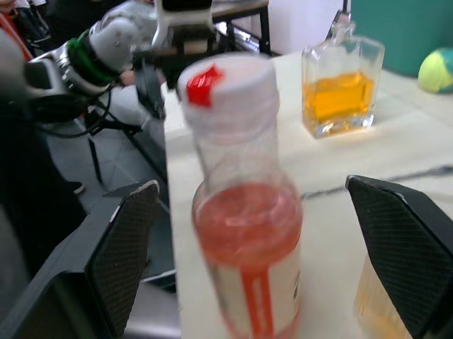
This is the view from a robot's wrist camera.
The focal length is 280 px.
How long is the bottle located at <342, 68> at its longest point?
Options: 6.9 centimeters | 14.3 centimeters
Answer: 14.3 centimeters
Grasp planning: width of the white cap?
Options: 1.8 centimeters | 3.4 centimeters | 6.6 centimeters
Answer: 3.4 centimeters
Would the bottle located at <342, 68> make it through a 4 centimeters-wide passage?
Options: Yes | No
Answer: No
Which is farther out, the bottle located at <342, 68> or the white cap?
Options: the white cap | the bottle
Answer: the bottle
